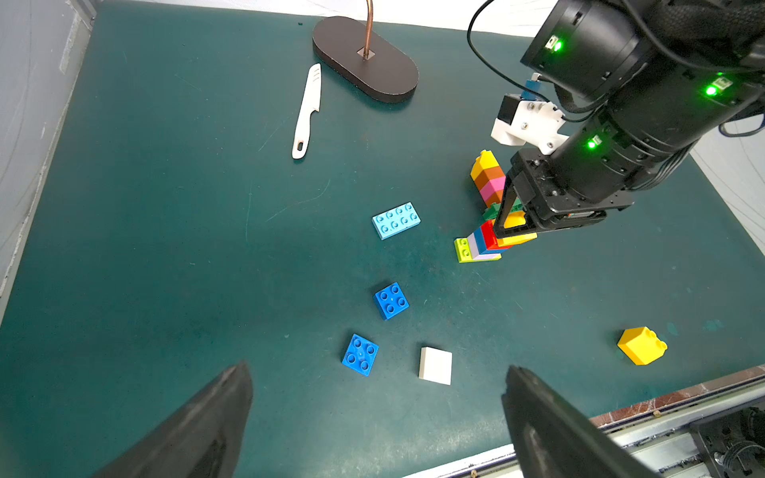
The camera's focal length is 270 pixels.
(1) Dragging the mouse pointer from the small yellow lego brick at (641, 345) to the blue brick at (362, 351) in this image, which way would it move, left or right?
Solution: left
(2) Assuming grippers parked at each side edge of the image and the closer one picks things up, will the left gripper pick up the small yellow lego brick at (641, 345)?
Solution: no
